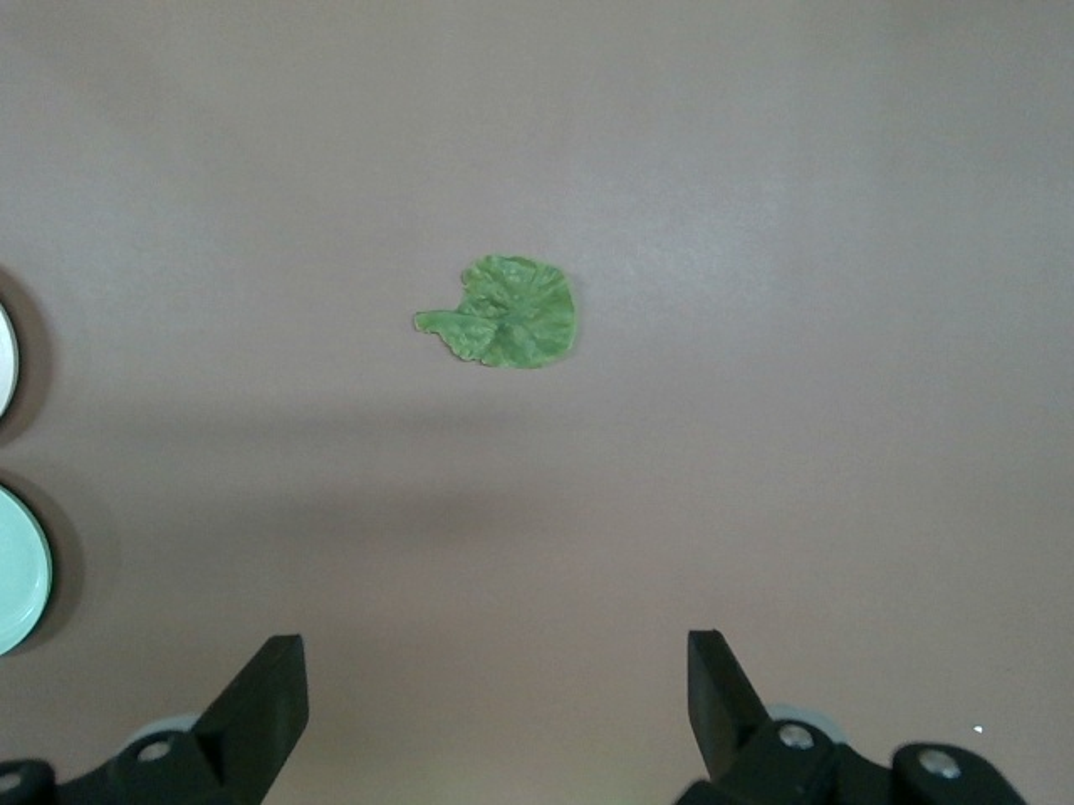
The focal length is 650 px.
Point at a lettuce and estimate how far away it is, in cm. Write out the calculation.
Location: (505, 314)
Opposite edges: (417, 311), (576, 311)
Size in the image = 576 − 417 = 159 px
Actual size ≈ 14.7 cm
Depth = focal length × actual size / size in the image = 650 × 14.7 / 159 = 60.1 cm
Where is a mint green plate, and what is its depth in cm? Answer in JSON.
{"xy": [22, 587], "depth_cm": 62.0}
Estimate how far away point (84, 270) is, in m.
0.598
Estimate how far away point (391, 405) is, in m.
0.610
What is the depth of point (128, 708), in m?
0.652
